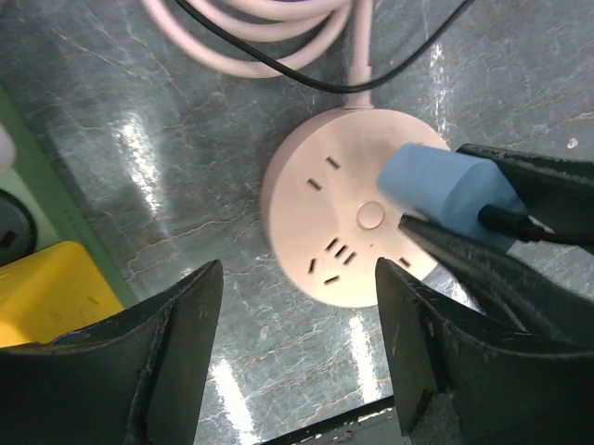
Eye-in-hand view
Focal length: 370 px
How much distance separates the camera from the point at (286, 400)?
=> 0.24 m
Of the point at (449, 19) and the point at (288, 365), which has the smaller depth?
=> the point at (449, 19)
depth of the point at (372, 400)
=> 0.26 m
